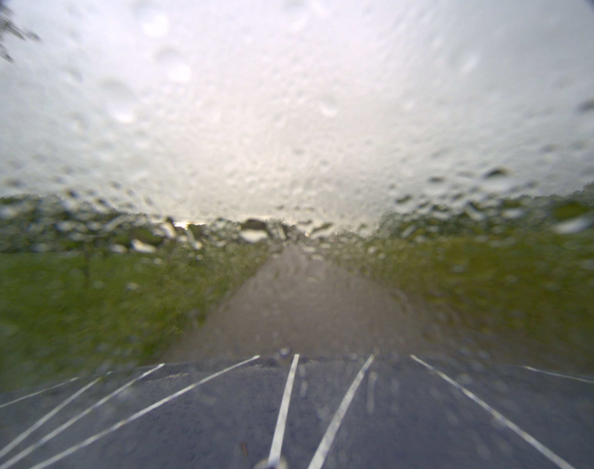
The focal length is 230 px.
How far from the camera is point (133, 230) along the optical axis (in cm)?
4530

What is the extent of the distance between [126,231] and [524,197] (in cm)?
11184

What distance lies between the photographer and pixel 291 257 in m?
20.9

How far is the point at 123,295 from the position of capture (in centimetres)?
538

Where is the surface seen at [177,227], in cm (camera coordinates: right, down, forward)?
(-3678, -212, 6985)

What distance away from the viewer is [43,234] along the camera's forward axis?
42468mm

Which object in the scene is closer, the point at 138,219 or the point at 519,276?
the point at 519,276

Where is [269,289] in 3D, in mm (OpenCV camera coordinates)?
(-987, 1987, 8121)

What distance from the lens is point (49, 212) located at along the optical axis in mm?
44451

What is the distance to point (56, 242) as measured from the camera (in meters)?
44.0

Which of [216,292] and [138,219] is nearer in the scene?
[216,292]

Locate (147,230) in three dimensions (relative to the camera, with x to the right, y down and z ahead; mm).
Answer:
(-32173, -832, 48856)

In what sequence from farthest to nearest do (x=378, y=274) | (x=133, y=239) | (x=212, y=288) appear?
1. (x=133, y=239)
2. (x=378, y=274)
3. (x=212, y=288)

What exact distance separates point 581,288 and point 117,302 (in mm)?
8713

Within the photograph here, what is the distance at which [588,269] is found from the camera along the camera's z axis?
3.83 metres

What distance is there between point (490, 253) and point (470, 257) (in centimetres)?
44

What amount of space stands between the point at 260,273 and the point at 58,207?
58.0 meters

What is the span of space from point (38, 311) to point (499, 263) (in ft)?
29.9

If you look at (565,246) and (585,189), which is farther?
(585,189)

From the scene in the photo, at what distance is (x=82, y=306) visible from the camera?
459 centimetres

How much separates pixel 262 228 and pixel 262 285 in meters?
53.1

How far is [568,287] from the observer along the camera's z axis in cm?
365

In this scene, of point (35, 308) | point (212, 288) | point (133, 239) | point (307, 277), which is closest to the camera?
point (35, 308)
